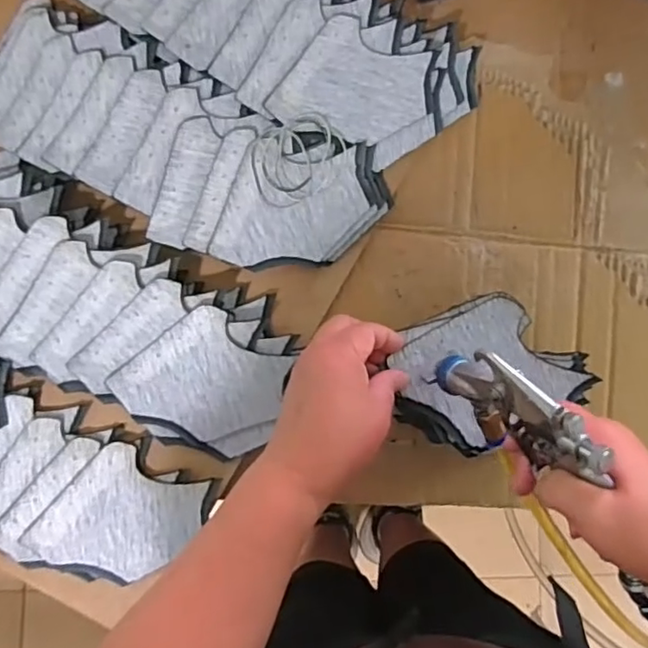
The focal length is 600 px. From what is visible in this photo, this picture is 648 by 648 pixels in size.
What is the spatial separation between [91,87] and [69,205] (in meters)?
0.098

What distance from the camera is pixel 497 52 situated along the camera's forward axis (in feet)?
1.693

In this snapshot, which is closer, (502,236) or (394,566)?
(502,236)

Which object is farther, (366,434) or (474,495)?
(474,495)

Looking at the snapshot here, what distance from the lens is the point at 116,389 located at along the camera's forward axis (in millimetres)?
488

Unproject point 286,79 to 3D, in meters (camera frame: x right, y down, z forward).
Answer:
(-0.030, -0.200, 0.476)

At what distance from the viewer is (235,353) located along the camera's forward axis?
493mm

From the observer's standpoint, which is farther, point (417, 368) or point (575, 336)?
point (575, 336)

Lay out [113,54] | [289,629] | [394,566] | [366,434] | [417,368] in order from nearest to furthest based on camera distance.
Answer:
[366,434], [417,368], [113,54], [289,629], [394,566]

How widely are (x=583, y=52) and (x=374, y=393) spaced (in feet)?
1.252

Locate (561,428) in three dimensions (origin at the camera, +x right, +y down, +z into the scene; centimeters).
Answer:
(12.6, 5.5, 30.9)

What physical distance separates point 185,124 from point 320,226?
13.5 cm

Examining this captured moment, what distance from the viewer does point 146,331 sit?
49.4 cm

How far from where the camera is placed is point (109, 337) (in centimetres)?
49.4

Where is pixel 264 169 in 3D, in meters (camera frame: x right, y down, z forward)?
(-0.047, -0.127, 0.484)

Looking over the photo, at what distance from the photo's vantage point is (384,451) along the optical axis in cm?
51.9

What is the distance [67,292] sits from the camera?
1.627 ft

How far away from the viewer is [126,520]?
1.663ft

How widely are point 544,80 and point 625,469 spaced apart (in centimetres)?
36.9

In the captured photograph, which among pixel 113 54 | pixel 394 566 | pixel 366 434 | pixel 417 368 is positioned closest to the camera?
pixel 366 434

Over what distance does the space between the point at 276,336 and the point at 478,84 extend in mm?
289

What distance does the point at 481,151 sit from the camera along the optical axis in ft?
1.684

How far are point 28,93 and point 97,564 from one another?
0.384 meters
